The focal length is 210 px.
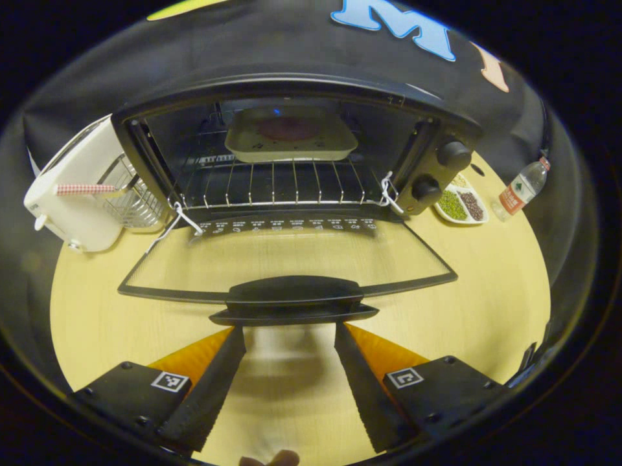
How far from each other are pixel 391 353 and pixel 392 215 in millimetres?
215

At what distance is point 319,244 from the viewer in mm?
239

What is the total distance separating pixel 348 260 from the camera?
0.231m

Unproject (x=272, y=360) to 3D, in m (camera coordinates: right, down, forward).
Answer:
(-0.033, 0.141, 0.163)

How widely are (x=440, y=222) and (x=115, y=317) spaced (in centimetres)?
50.2

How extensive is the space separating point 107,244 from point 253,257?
24.3cm

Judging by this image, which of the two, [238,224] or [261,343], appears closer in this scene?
[261,343]

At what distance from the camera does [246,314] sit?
110mm

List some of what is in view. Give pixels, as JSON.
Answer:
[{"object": "electric oven", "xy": [293, 152]}, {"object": "door handle", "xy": [293, 299]}]

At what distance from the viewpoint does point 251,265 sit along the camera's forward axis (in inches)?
8.45

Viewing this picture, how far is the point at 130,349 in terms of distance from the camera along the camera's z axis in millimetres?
134

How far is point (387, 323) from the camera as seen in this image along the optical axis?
0.196 metres

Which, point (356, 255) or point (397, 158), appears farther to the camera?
point (356, 255)

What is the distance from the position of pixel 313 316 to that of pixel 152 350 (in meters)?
0.196

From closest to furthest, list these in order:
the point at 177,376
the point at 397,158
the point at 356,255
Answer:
1. the point at 177,376
2. the point at 397,158
3. the point at 356,255

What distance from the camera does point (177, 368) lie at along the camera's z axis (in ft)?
0.214

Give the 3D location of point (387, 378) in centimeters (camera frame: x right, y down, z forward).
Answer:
(3.6, 7.0, 6.4)

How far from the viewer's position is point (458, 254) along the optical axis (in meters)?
0.263
